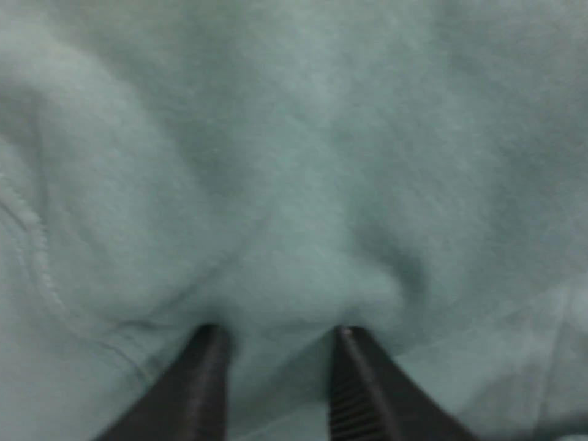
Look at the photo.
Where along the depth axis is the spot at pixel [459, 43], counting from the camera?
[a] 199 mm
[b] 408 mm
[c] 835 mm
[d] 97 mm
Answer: [d]
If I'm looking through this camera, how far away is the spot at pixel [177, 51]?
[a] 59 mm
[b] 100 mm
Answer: [b]
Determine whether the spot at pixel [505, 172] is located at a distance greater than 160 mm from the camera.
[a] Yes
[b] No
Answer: [b]
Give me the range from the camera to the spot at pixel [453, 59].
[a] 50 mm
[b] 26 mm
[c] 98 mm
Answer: [c]
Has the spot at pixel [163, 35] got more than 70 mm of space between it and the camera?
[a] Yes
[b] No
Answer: [a]
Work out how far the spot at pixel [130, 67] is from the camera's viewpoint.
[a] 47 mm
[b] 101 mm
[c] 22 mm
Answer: [b]
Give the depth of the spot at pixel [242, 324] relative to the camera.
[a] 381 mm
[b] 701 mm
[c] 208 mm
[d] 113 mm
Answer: [d]
